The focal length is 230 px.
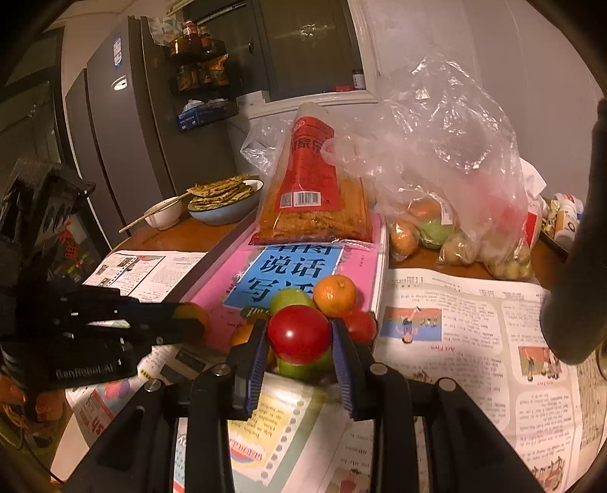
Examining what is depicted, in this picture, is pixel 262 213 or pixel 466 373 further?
pixel 262 213

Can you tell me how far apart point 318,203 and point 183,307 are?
0.216 metres

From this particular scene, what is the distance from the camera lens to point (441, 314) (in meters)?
0.202

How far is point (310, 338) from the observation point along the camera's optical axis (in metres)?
0.107

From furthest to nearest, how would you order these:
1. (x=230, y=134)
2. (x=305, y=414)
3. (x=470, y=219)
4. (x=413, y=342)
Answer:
(x=230, y=134), (x=470, y=219), (x=413, y=342), (x=305, y=414)

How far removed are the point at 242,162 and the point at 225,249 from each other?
1.231m

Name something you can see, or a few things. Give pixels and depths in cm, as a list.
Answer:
- red tomato (299, 335): 10.6 cm

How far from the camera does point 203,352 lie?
0.607 feet

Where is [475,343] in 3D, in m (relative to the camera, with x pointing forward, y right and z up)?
(0.168, 0.166, -0.075)

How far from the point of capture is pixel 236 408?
0.219 feet

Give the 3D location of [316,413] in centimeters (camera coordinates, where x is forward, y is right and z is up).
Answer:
(15.6, 1.2, -11.6)

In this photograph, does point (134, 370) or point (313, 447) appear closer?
point (134, 370)

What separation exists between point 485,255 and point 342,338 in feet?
0.820

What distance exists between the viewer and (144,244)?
48.6cm

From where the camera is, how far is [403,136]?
0.230m

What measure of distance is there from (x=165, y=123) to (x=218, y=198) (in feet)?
2.397

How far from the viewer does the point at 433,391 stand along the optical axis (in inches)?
2.60

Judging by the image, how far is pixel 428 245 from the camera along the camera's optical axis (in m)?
0.288
